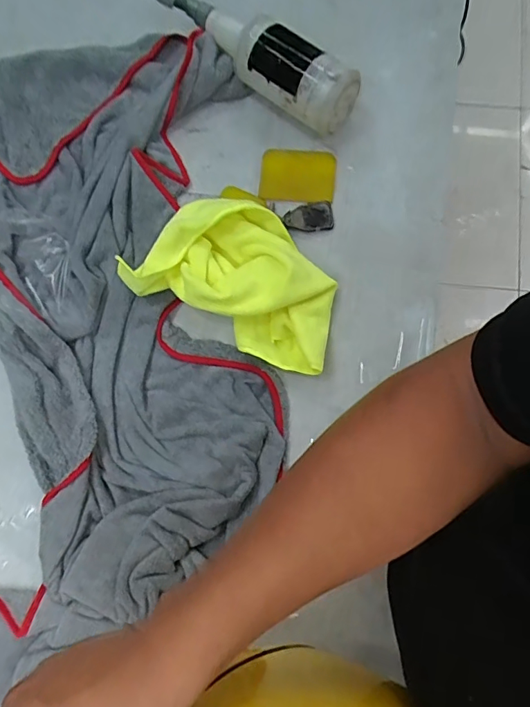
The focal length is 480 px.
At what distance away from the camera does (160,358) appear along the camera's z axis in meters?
0.624

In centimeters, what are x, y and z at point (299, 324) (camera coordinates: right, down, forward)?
(4.3, -3.4, 58.5)

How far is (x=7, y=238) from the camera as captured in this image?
2.178 ft

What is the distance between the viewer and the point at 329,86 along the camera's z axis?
62.5 cm

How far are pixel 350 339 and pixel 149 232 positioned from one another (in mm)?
306

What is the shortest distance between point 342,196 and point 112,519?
503mm

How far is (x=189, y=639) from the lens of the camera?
22.9 centimetres

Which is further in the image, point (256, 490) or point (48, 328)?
point (48, 328)

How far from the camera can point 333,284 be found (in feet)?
1.968

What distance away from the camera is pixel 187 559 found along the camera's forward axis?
542mm

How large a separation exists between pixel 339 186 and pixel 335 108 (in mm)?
98

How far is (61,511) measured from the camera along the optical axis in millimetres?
567

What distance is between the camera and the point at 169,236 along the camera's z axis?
609mm

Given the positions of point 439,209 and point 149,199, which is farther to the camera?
point 439,209

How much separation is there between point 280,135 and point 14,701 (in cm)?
69.7

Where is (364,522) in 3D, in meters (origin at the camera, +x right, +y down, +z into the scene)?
(0.055, 0.093, 0.259)

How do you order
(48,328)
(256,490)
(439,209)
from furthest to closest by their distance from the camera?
(439,209) > (48,328) > (256,490)

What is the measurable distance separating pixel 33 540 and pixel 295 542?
0.466 m

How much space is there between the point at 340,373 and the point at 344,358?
0.022 m

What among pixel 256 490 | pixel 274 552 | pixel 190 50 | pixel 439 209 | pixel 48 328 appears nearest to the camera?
pixel 274 552

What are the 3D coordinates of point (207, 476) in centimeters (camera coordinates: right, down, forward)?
(-6.8, 14.8, 57.1)

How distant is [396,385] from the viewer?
0.942 ft

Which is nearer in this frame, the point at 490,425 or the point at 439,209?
the point at 490,425
